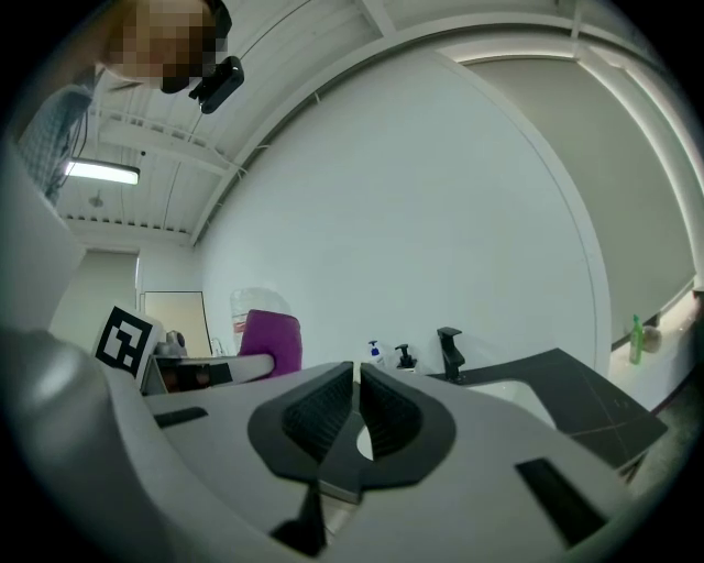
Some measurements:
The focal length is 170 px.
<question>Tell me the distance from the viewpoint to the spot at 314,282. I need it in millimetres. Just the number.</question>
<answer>876</answer>
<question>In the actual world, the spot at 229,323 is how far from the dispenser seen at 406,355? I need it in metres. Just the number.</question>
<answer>1.788</answer>
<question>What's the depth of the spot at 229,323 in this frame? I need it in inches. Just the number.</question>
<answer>59.2</answer>
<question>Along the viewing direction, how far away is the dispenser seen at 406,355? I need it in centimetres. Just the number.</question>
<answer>59.6</answer>
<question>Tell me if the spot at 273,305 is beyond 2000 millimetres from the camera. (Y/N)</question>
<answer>N</answer>
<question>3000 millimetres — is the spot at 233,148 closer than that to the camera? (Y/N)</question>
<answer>Y</answer>
